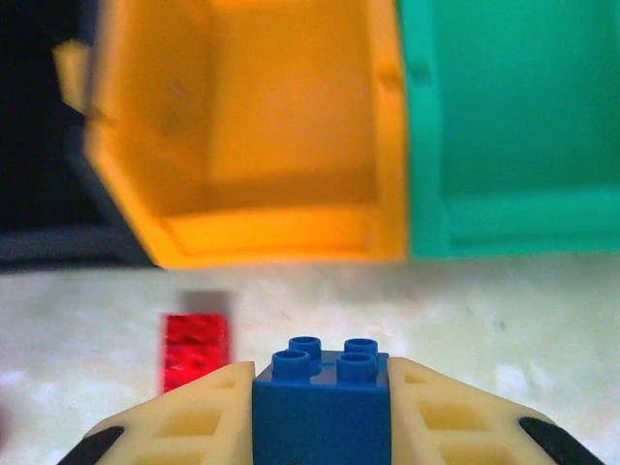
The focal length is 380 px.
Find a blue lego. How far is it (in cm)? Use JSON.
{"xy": [320, 401], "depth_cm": 7.2}
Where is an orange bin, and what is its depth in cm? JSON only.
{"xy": [246, 125], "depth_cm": 22.2}
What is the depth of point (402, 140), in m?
0.128
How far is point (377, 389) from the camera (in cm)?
7.3
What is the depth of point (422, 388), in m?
0.074
